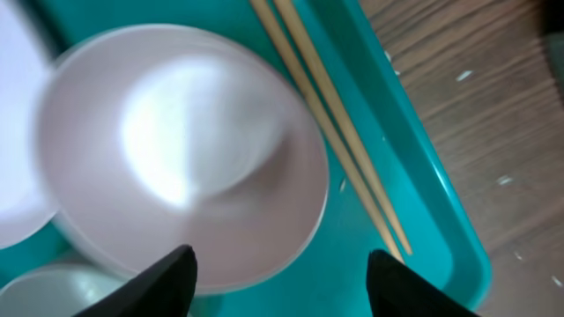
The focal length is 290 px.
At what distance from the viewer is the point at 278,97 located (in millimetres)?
139

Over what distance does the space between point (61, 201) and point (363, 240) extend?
163 mm

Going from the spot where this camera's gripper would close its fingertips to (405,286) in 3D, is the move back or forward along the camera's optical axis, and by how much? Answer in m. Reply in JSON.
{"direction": "back", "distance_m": 0.027}

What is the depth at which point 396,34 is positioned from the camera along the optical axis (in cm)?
13.7

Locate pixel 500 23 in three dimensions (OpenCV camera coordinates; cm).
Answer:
(10.2, -6.4, 13.3)

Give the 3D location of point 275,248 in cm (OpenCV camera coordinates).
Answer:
(-0.4, 4.2, 13.4)

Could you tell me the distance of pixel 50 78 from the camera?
0.109 meters

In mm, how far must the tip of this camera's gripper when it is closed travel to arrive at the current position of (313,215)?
35

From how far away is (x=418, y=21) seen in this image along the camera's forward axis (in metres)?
0.134

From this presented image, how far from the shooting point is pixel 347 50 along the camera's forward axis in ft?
0.442

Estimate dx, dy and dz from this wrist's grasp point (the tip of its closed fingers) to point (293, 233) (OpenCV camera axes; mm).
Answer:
(6, 1, 36)

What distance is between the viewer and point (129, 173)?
0.146 meters

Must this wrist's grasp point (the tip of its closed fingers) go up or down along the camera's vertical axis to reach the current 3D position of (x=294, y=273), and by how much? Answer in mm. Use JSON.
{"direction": "down", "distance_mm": 46}

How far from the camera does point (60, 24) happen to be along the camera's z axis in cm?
13.8

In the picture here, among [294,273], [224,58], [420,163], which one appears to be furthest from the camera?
[294,273]

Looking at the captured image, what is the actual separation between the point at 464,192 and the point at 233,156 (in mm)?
138

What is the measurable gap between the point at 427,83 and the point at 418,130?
0.086 ft

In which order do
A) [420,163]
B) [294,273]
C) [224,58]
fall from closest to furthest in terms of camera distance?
1. [224,58]
2. [420,163]
3. [294,273]

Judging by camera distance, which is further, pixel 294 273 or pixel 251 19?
pixel 294 273

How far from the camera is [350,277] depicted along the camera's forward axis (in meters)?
0.198

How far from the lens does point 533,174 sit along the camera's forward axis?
16.4 centimetres

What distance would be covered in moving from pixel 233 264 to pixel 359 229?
8.4 centimetres

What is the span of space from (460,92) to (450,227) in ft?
0.262

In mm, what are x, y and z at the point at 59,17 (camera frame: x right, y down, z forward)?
(-108, -69, 137)

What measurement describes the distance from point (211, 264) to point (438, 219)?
13.4cm

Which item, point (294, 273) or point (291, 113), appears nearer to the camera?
point (291, 113)

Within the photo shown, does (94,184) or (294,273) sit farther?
(294,273)
